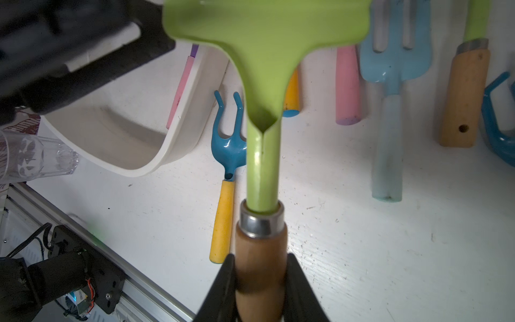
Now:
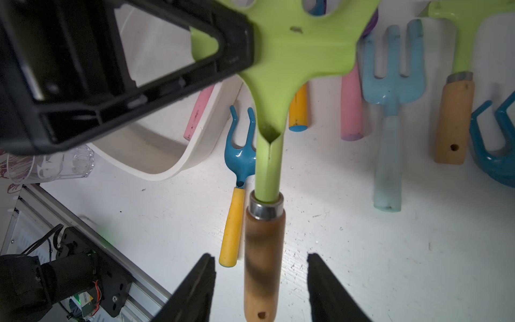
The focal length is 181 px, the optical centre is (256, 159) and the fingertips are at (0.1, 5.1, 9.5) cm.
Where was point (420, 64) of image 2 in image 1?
[426, 33]
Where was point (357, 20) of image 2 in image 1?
out of view
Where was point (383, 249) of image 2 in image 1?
[381, 242]
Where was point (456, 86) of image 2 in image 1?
[468, 56]
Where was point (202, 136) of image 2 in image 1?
[182, 126]
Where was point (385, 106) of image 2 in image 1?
[385, 84]
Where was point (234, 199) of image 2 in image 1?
[223, 193]
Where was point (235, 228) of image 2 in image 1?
[225, 223]
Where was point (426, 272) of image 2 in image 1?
[428, 264]
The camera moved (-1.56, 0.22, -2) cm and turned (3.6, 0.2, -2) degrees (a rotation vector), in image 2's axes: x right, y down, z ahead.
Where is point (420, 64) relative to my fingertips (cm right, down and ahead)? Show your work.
In image 1: (426, 33)
Lens distortion: small
Corrected for the turn = (426, 33) rotated by (-3.6, -0.2, 2) degrees = (422, 55)
Disparity in y = 55 - 64 = -9 px, too small to triangulate
Estimated depth ≈ 20.9 cm
Right of the camera ≈ 19.0 cm
Down from the camera ≈ -10.3 cm
From the fingertips = (right, down, depth) - fingertips = (19.0, -10.3, 20.9) - (0.1, 5.1, 9.5) = (18.9, -15.4, 11.4) cm
Between the fingers? no
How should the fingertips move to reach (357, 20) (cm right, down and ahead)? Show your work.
In image 1: out of view, so can't triangulate
Estimated depth ≈ 7.8 cm
Right of the camera ≈ 4.4 cm
Down from the camera ≈ -5.6 cm
From the fingertips = (right, down, depth) - fingertips = (4.4, -5.6, 7.8) - (0.1, 5.1, 9.5) = (4.3, -10.7, -1.7) cm
Between the fingers? no
